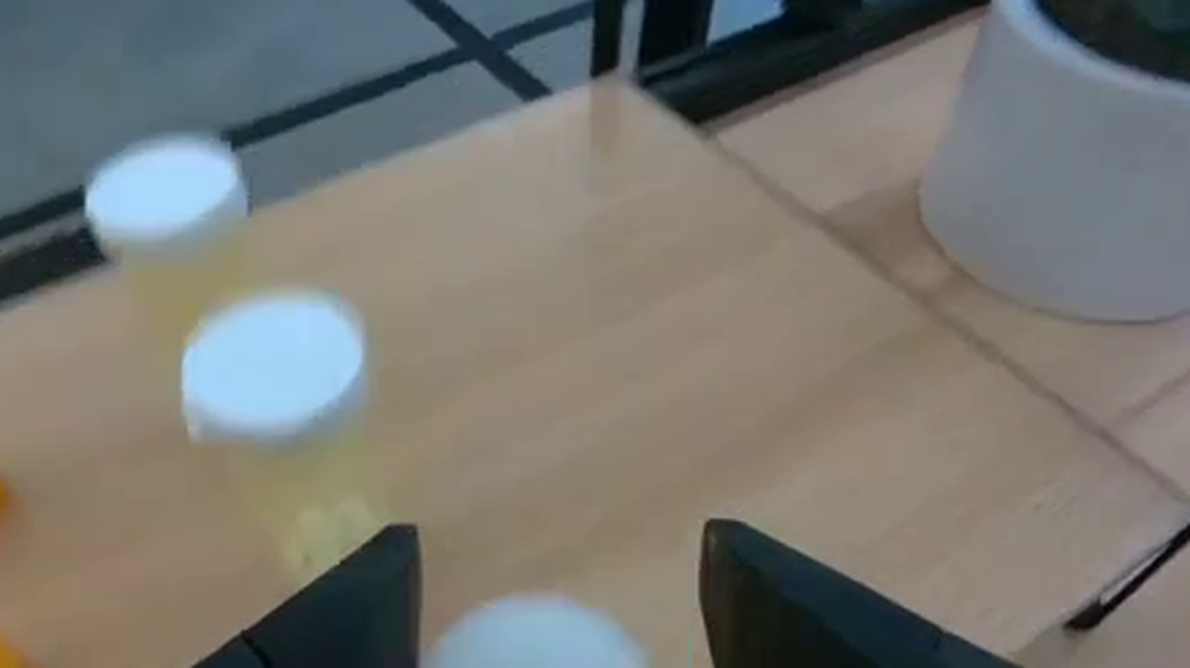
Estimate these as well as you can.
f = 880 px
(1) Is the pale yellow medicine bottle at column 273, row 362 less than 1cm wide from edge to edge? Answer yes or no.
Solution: no
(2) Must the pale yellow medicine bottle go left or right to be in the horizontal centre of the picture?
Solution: right
